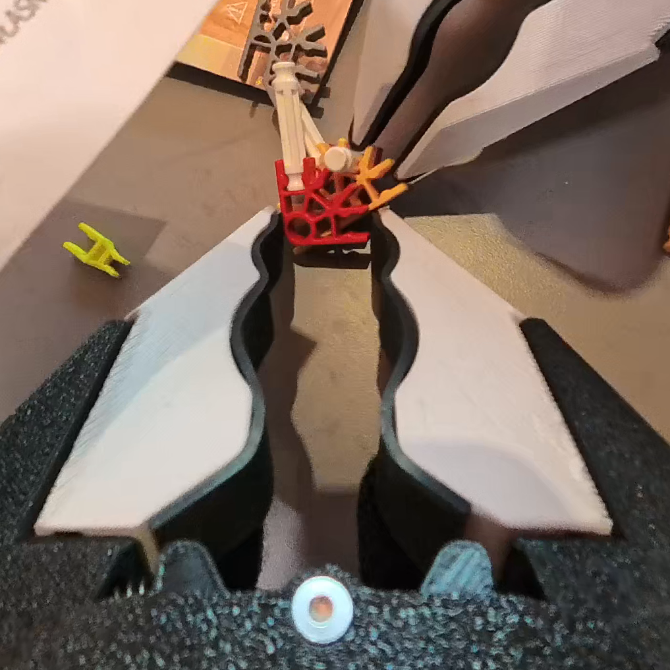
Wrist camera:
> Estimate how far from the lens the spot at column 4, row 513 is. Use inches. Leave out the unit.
2.6
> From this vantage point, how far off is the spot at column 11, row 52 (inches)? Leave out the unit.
1.7
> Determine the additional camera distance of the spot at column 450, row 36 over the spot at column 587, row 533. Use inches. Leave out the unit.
3.7
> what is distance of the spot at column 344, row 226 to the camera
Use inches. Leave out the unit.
5.6
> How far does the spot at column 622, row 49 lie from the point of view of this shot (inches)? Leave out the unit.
3.8
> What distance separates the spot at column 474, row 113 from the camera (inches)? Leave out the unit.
4.5
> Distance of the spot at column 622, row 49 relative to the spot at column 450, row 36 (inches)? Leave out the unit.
3.0
